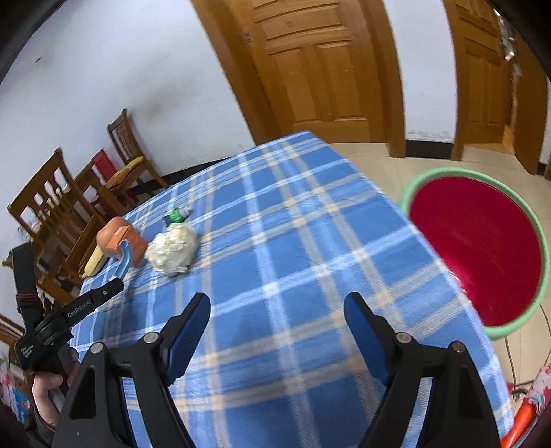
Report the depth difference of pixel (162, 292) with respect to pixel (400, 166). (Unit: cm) -81.5 cm
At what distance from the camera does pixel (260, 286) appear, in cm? 18.9 cm
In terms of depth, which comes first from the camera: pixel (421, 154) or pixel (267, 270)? pixel (267, 270)
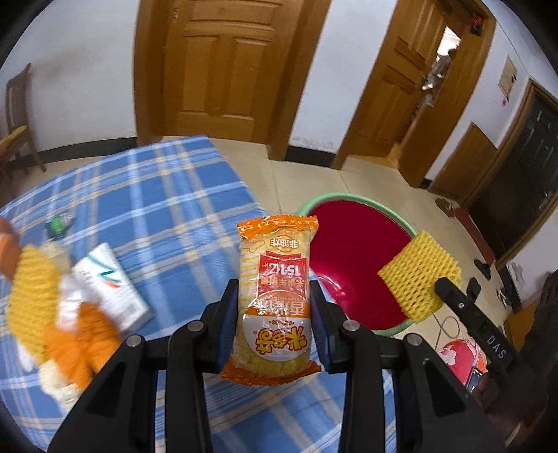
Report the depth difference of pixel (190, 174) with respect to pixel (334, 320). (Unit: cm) 20.1 cm
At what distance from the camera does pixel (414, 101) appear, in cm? 141.9 cm
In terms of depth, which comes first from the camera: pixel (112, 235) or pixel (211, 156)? pixel (112, 235)
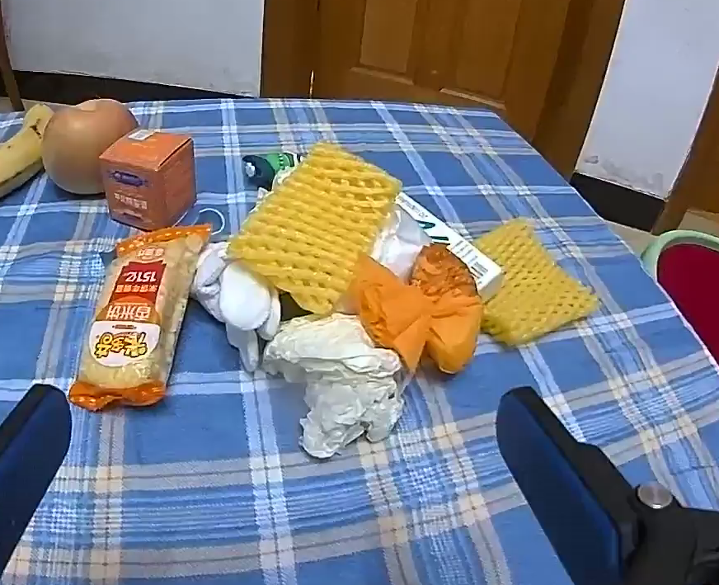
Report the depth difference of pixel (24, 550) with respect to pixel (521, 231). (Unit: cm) -17.1 cm
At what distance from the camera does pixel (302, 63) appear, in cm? 144.2 cm
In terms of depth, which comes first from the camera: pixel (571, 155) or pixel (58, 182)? pixel (58, 182)
